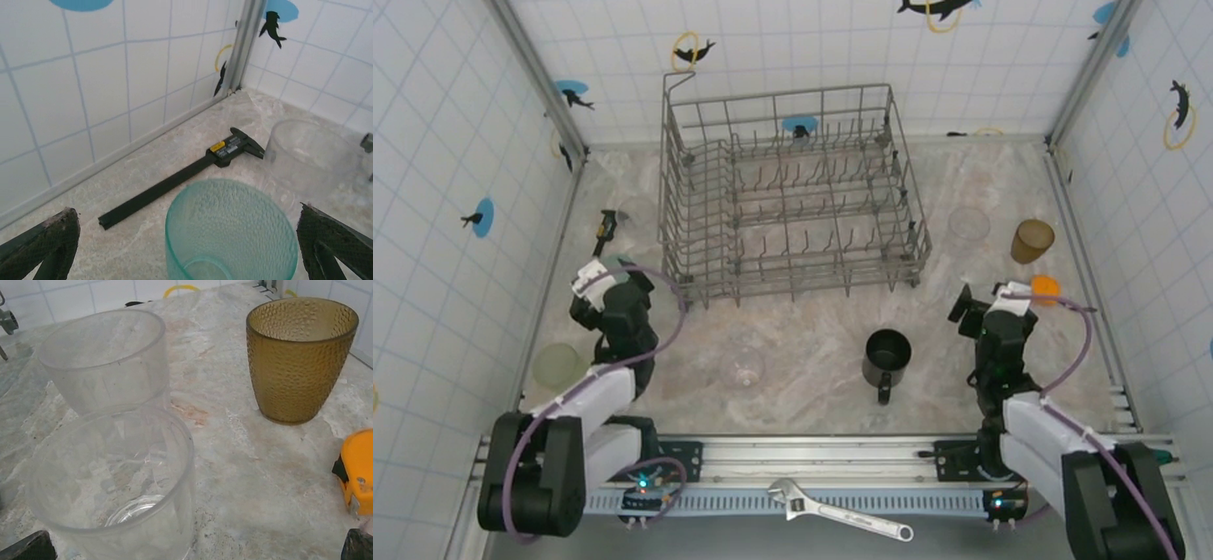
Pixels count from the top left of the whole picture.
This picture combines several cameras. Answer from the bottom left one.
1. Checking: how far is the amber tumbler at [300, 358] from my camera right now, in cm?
18.6 cm.
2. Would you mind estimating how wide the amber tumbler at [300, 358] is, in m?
0.066 m.
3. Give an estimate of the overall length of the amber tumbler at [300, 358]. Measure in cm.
9.6 cm.
